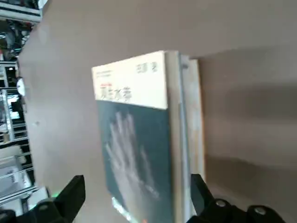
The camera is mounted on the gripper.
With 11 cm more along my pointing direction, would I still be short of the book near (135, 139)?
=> Nope
